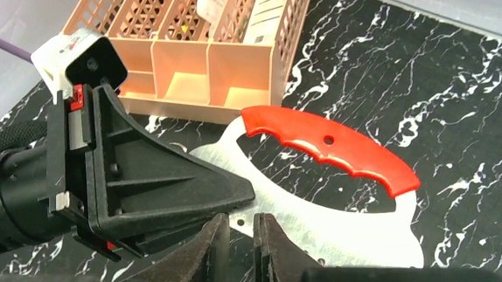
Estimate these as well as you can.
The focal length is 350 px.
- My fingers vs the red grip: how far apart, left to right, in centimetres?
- My estimate is 4.8 cm right.
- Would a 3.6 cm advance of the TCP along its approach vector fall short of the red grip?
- yes
